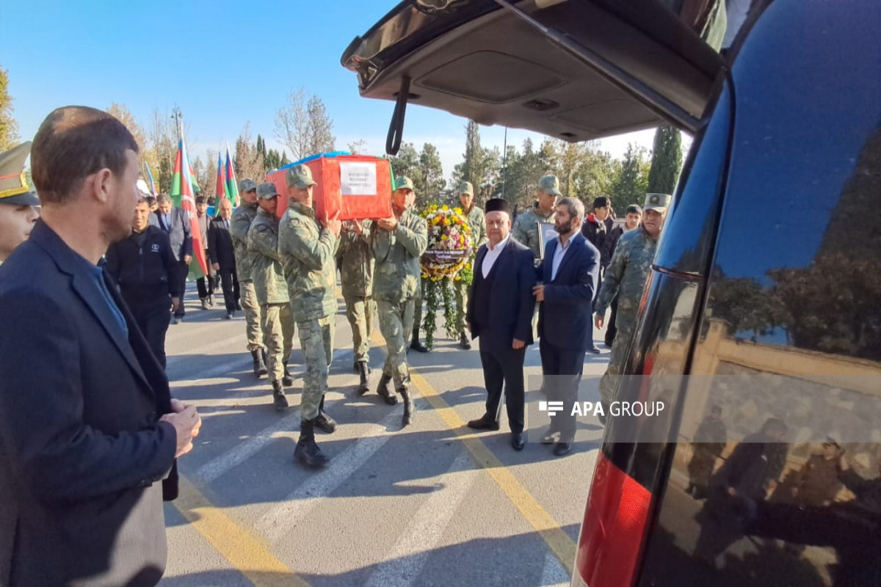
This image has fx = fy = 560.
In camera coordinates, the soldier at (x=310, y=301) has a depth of 3.9 m.
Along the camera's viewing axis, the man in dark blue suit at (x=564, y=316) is 3.9 m out.
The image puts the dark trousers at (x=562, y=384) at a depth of 4.1 m.
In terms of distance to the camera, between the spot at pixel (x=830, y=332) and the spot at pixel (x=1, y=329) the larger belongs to the spot at pixel (x=1, y=329).
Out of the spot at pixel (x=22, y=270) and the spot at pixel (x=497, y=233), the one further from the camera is the spot at pixel (x=497, y=233).
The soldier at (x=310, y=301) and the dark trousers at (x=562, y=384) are 1.9 m apart.
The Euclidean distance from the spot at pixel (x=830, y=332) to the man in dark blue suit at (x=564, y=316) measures 2.6 m.
